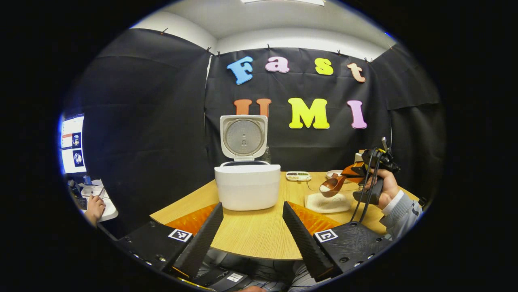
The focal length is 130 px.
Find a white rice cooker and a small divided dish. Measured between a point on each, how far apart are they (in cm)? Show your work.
White rice cooker: at (247, 186), depth ~ 39.2 cm
Small divided dish: at (298, 175), depth ~ 77.7 cm
Offset in the image plane ~ 29.4 cm
Depth offset = 77.7 - 39.2 = 38.5 cm
Total distance = sqrt(offset in the image plane**2 + depth offset**2) = sqrt(29.4**2 + 38.5**2) = 48.4 cm
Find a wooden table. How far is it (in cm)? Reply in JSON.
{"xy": [259, 235], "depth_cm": 27.7}
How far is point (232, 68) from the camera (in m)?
1.02
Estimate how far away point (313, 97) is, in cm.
93.0
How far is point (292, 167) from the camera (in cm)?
100.5
